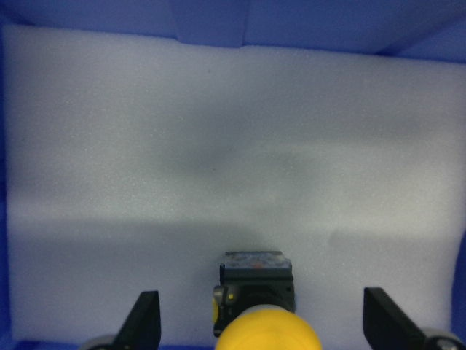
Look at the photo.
From the fingertips, the distance to the yellow cap near column 263, row 329 comes to 26 mm.
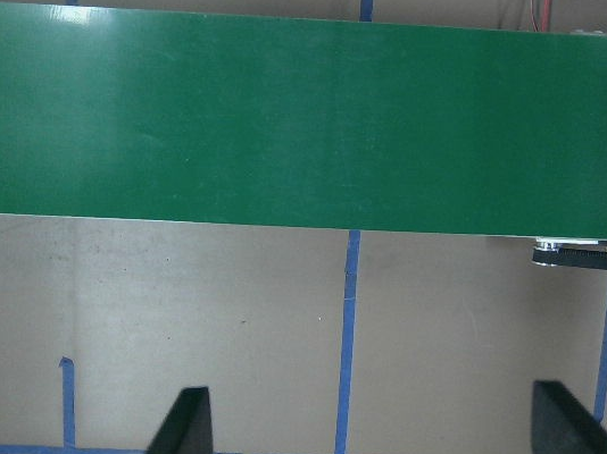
From the fingertips, the distance to the green conveyor belt near column 102, row 112 comes to 300 mm.
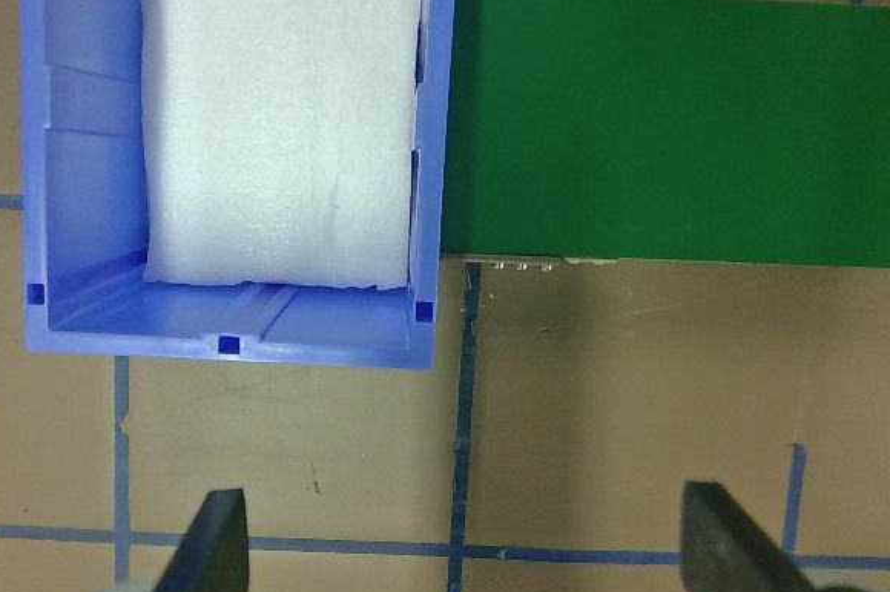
From the fingertips, the distance to the green conveyor belt near column 629, row 126 comes to 297 mm.
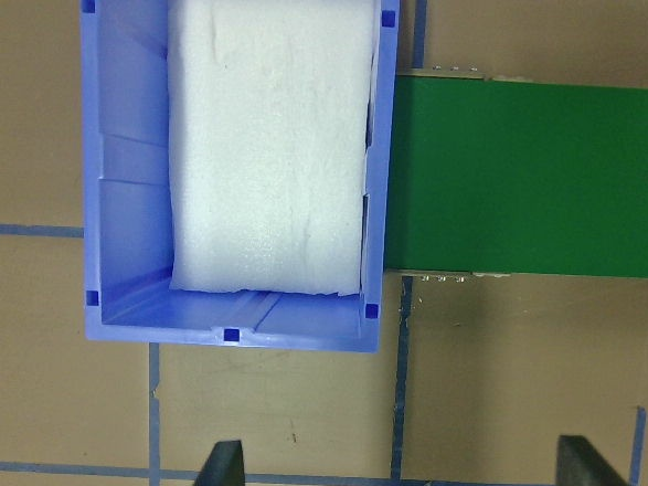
From the fingertips, the distance to the green conveyor belt near column 519, row 177 comes to 298 mm.
